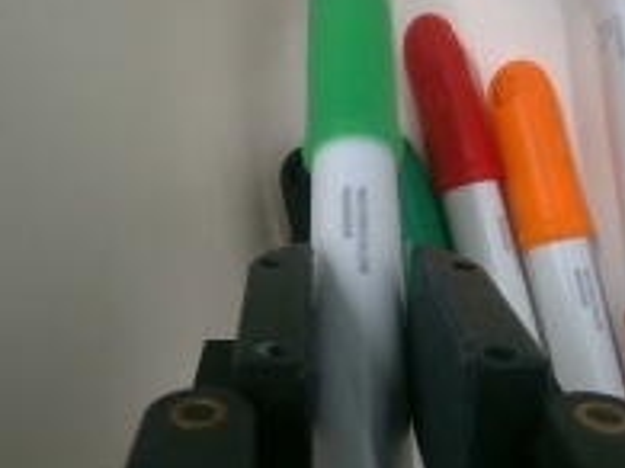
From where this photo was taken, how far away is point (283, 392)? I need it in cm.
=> Looks like 7.3 cm.
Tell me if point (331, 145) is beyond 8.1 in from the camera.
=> No
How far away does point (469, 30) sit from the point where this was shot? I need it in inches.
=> 7.4 in.
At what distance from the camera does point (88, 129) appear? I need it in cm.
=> About 10.7 cm.
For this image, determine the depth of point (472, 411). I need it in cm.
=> That's 7.2 cm.
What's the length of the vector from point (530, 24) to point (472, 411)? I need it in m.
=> They're about 0.139 m apart.
